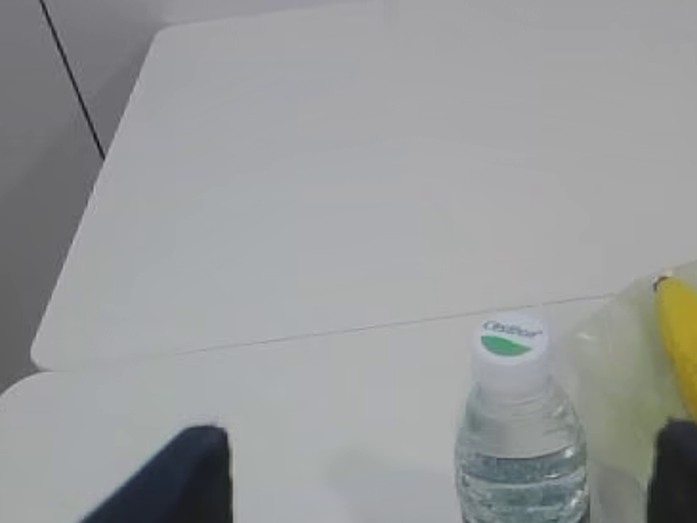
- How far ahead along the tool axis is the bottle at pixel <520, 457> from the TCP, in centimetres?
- 22.4 centimetres.
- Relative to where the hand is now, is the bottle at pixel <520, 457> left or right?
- Right.
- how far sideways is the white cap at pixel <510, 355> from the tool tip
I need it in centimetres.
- 3.1 centimetres right.
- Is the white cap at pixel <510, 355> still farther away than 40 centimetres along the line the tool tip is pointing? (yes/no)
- No.
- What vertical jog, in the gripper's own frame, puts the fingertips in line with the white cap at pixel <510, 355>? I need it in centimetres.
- 9.5 centimetres down.
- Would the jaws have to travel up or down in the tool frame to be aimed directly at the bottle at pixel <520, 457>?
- Down.
